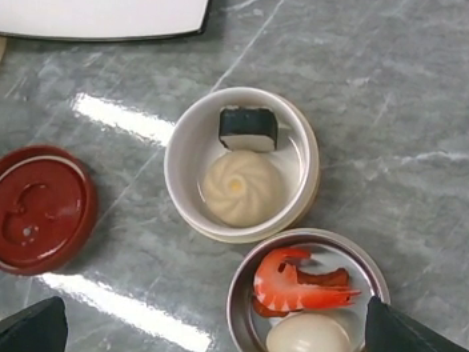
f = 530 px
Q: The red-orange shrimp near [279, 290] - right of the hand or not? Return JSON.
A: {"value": true}
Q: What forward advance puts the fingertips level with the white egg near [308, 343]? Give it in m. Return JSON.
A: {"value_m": 0.104}
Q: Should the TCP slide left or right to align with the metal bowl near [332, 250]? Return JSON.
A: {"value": "right"}
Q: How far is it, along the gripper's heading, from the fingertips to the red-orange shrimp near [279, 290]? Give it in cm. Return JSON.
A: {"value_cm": 13.6}
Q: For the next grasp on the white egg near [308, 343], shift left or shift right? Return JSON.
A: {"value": "right"}
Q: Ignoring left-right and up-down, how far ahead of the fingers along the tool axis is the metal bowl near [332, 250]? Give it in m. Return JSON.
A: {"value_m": 0.167}
